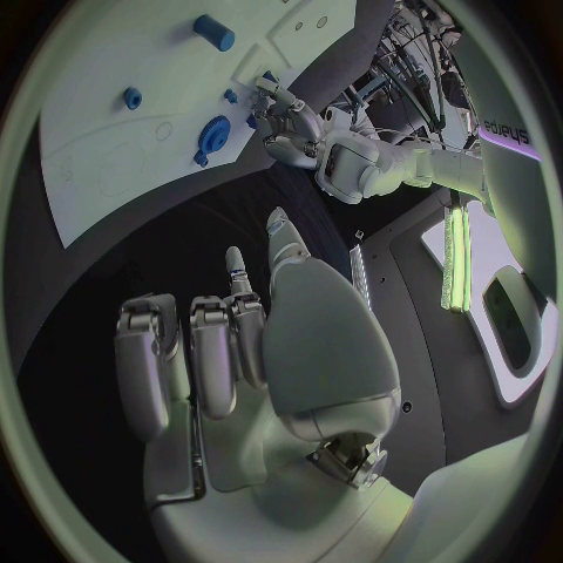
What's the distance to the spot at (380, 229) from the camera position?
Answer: approx. 2.3 meters
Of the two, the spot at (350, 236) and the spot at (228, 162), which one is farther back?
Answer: the spot at (350, 236)
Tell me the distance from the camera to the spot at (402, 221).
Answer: approx. 2.0 meters
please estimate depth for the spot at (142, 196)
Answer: approx. 0.2 meters
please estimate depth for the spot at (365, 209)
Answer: approx. 2.2 meters
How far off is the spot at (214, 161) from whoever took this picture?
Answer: approx. 0.3 meters
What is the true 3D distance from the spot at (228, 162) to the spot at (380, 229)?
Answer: approx. 2.7 meters
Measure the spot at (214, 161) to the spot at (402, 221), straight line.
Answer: approx. 2.8 meters
